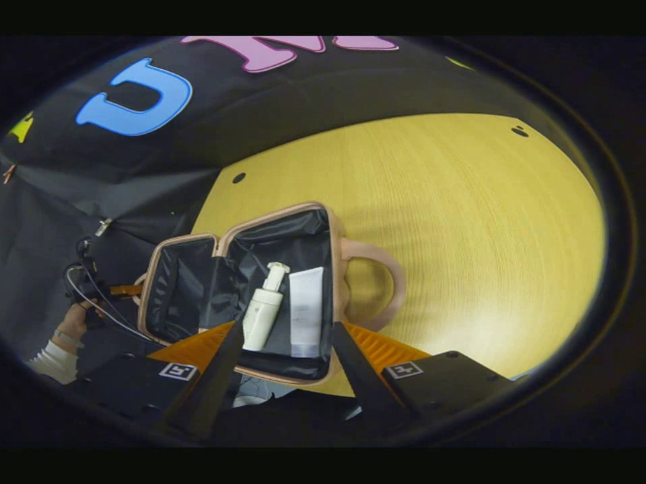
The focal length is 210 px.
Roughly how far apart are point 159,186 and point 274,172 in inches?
15.85

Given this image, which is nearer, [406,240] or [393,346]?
[393,346]

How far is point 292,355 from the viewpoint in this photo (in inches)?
10.04

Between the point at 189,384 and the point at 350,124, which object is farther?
the point at 350,124

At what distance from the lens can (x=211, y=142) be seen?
48.9cm

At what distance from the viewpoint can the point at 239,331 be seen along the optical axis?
12.3cm

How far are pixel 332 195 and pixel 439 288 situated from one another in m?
0.282

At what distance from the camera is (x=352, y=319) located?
28.4 centimetres

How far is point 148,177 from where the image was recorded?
427mm

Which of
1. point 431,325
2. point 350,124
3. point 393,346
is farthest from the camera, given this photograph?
point 350,124

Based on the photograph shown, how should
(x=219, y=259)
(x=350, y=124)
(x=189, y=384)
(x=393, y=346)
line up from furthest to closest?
1. (x=350, y=124)
2. (x=219, y=259)
3. (x=393, y=346)
4. (x=189, y=384)

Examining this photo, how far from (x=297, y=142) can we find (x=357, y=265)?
17.64 inches

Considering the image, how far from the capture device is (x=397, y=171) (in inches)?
14.05

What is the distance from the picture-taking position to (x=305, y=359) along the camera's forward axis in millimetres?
247

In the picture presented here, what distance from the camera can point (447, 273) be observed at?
0.825 feet

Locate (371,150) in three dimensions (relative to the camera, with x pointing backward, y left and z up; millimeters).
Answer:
(-401, -119, 231)

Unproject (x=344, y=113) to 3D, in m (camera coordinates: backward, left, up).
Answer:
(-0.432, -0.084, 0.397)

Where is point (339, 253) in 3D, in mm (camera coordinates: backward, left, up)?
(-262, -21, -16)

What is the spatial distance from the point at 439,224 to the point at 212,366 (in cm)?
34.2

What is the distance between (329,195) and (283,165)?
0.194 m

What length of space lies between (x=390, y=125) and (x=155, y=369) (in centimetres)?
61.8

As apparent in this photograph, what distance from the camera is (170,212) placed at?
0.596 metres

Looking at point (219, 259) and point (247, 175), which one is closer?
point (219, 259)
